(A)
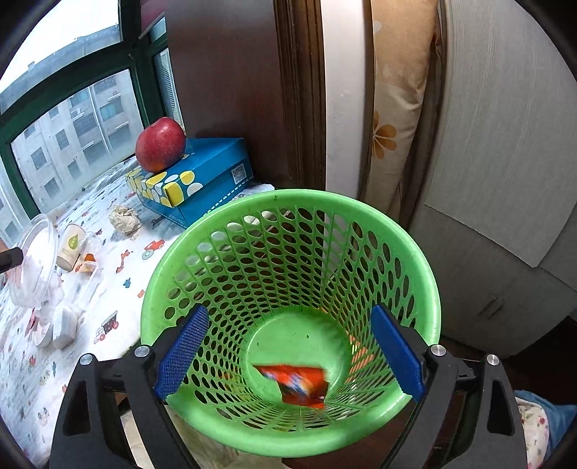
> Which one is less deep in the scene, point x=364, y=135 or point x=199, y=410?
point x=199, y=410
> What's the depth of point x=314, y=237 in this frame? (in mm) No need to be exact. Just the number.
301
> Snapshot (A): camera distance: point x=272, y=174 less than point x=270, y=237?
no
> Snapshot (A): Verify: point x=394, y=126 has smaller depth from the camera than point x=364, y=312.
no
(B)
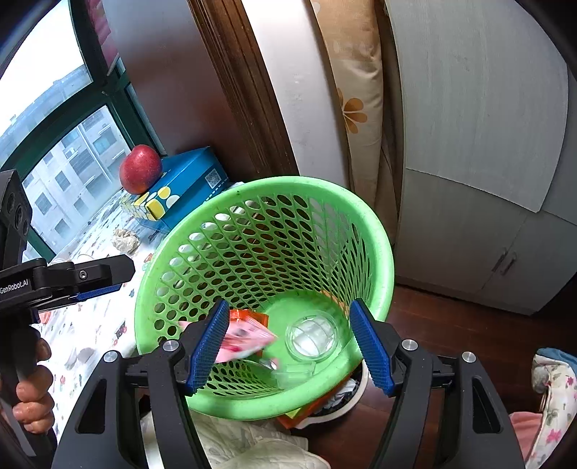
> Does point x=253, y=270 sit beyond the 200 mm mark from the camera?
yes
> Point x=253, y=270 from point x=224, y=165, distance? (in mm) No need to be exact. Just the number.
203
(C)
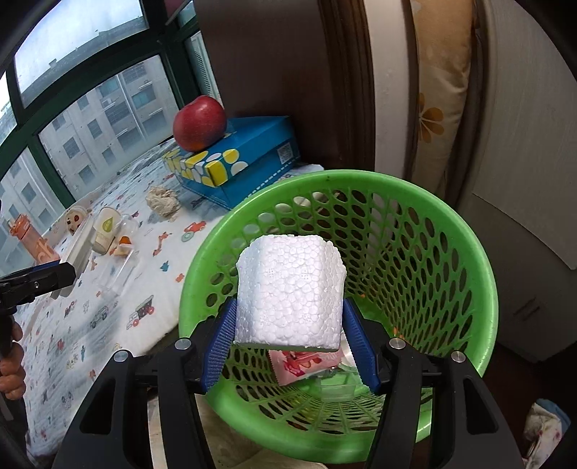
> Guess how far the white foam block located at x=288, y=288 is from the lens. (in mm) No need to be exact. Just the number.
110
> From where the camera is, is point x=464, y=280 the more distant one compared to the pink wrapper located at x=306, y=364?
no
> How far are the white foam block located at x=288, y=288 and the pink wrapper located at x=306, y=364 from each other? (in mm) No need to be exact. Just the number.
205
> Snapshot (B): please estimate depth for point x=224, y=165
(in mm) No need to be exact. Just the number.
388
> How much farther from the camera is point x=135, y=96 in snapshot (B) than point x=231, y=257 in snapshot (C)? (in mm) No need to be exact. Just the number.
369
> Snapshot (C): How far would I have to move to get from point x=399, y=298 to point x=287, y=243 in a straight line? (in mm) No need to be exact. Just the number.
249
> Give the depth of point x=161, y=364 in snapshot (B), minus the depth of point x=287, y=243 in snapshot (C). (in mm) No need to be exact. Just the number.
-62
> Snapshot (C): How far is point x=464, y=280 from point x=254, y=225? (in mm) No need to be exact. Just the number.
225
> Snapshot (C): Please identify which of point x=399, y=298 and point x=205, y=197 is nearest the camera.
point x=399, y=298
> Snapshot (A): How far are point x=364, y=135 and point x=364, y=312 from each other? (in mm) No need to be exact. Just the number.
485
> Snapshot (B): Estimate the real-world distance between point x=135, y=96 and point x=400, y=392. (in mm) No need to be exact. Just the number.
1091
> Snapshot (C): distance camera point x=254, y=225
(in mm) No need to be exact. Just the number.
248
